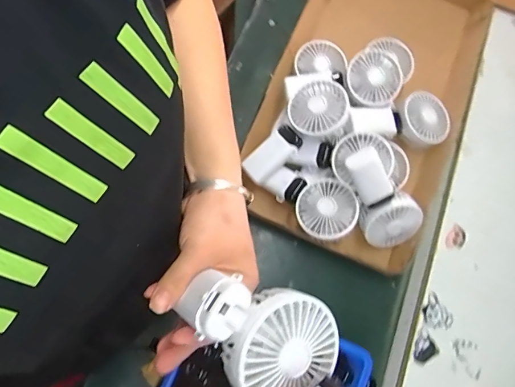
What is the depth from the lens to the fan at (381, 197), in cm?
55.7
